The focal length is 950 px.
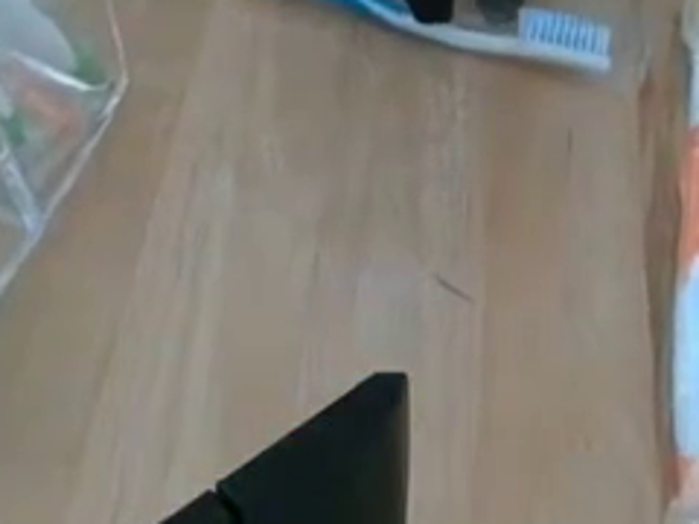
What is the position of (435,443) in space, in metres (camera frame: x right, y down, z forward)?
(0.022, 0.045, 0.233)

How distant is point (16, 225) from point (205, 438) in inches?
3.12

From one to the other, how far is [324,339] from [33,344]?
2.81 inches

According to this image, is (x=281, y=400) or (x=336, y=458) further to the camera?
(x=281, y=400)

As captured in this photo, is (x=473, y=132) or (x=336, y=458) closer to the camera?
(x=336, y=458)

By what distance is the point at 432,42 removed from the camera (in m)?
0.302

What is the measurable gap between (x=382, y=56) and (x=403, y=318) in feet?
0.304

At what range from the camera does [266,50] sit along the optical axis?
0.298 meters

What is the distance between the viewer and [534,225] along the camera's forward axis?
0.266 metres

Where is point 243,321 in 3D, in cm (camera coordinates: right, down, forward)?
(-2.6, 1.5, 25.0)

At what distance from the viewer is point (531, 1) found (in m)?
0.313

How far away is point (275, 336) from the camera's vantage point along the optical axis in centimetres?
24.8

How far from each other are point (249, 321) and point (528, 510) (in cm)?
8.5

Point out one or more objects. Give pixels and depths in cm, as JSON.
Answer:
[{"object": "orange toothbrush", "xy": [697, 260], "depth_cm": 25.3}]

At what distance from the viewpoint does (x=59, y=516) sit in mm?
224

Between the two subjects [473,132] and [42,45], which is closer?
[42,45]

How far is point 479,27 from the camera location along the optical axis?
30.3 centimetres

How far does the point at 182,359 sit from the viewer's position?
24.4cm
